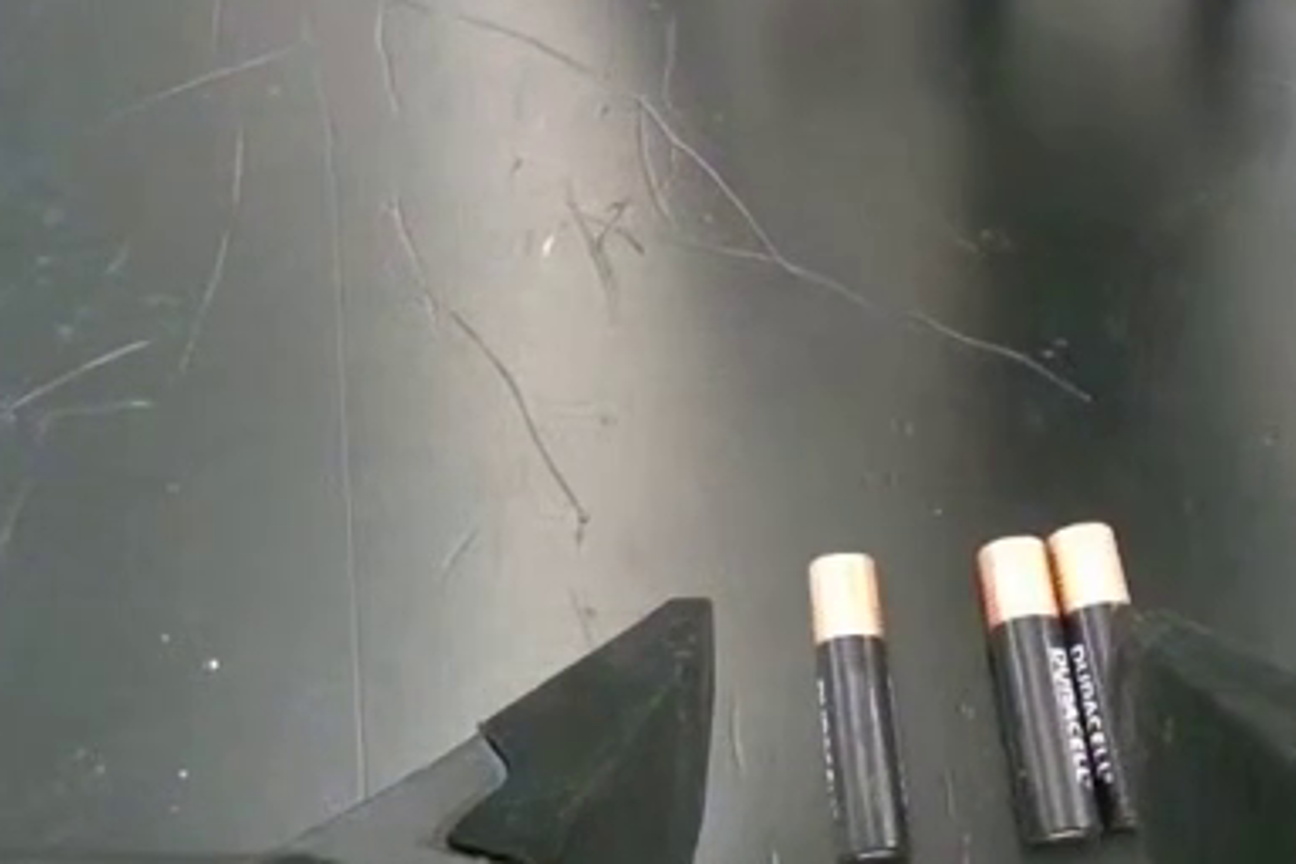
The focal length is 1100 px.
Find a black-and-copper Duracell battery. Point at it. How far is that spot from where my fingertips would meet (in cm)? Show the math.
Where the fingertips would meet: at (918, 664), depth ≈ 11.0 cm
Black-and-copper Duracell battery: at (1027, 656), depth ≈ 16.5 cm
Forward = object depth − fingertip depth = 16.5 − 11.0 = 5.5 cm
Right of the fingertips ≈ 2.2 cm
Down from the fingertips ≈ 0.9 cm
Total distance = √(forward² + right² + down²) = √(5.5² + 2.2² + 0.9²) = 6.0 cm
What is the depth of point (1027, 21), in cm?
24.4
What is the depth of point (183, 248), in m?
0.216
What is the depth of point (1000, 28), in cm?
24.3
